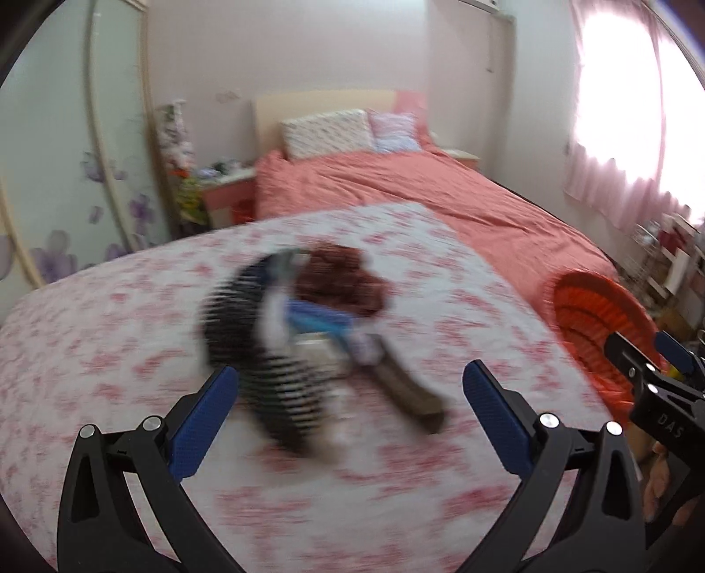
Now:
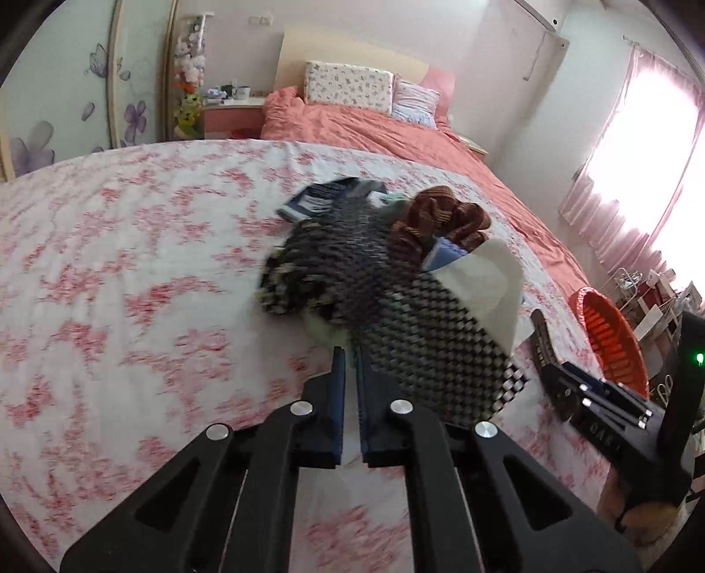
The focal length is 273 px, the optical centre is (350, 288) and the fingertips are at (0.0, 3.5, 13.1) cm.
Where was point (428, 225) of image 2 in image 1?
[316, 279]
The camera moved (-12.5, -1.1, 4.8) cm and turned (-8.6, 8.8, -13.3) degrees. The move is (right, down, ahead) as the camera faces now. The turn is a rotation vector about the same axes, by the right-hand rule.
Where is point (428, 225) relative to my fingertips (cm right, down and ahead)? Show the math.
Match in image 1: (316, 279)
Lens distortion: small
With the camera's turn undone = (316, 279) rotated by (8.6, -8.8, 13.3) degrees = (280, 224)
Parallax in x = 280 - 428 = -148 px
Pixels from centre = 280 - 350 = -70 px
Depth = (focal length * move right - pixels from centre * move ahead) / parallax = (273 * (-12.5) - (-70) * 4.8) / (-148) = (-3412.5 - (-336)) / (-148) = -3076.5 / (-148) = 20.8 cm
Right of the camera ~ 6.2 cm
Down from the camera ~ -5.0 cm
From the fingertips = (right, down, depth) - fingertips = (6.2, -5.0, 20.8) - (0.0, 3.5, 13.1) = (6.2, -8.5, 7.7) cm
Between the fingers? no
